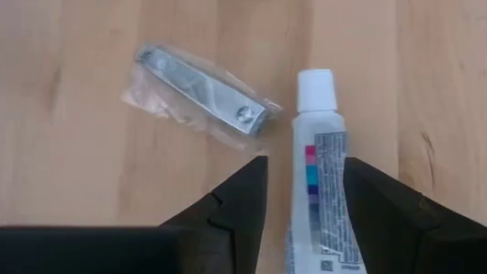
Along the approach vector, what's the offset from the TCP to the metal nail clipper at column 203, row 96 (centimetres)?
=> 3.7 centimetres
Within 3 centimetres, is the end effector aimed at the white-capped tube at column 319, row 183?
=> yes
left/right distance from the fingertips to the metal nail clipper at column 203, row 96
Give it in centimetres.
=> left by 4.8 centimetres
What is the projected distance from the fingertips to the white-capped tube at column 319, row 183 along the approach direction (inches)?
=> 0.3 inches
